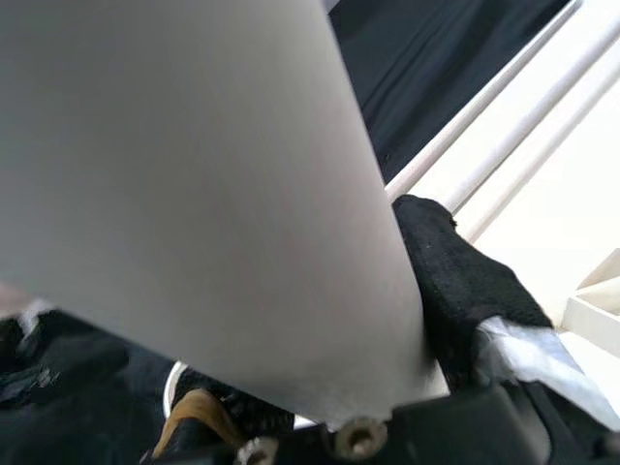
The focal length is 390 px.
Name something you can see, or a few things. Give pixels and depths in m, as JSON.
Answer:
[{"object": "leg", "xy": [193, 175], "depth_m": 0.046}]

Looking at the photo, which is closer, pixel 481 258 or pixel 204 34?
pixel 204 34

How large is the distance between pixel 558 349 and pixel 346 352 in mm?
38

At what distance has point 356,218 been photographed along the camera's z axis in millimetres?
62

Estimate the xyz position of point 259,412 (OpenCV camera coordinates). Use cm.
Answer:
(-0.9, 3.3, 7.0)

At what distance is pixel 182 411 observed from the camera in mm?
66

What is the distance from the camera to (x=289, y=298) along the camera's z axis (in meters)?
0.062

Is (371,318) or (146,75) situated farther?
(371,318)

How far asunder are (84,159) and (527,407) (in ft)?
0.233

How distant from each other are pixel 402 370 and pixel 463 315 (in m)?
0.015

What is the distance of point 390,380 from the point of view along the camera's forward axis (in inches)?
2.68

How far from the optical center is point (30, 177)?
0.138ft

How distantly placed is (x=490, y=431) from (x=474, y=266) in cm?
2.5

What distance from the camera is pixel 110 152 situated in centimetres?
4.2

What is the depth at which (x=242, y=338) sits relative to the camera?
0.213 ft

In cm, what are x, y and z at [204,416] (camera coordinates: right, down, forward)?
(-1.8, 3.1, 6.5)

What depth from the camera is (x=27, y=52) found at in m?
0.036
